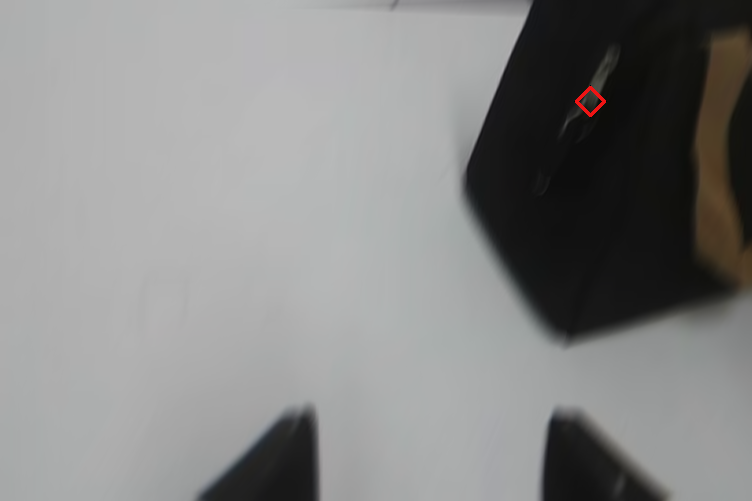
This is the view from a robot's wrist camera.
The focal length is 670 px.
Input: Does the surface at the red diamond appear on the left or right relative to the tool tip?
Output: Right
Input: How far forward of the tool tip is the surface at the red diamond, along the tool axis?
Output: 0.274 m
